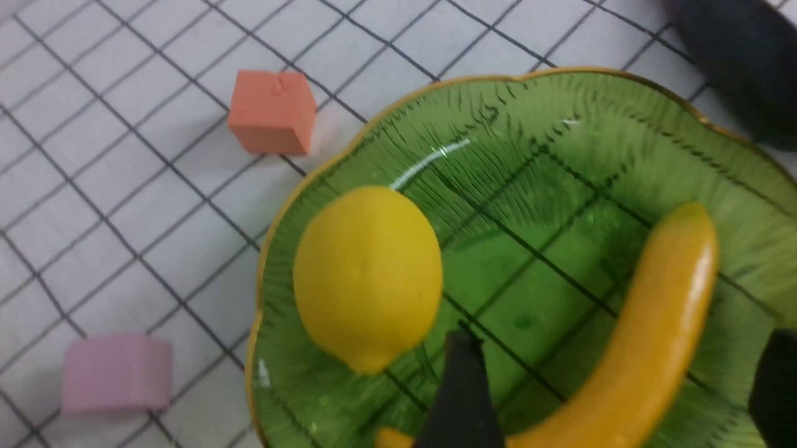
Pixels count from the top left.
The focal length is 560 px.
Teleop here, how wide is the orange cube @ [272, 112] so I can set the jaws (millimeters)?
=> Maybe 46 mm.
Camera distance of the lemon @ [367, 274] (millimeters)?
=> The depth is 226 mm.
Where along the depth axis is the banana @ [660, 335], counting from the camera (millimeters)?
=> It's roughly 227 mm from the lens.
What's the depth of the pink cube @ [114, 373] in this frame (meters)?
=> It's roughly 0.254 m from the lens.
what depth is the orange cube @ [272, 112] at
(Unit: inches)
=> I'd estimate 11.5 in.
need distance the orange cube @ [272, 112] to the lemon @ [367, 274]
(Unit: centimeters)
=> Roughly 11.5 cm in a straight line.
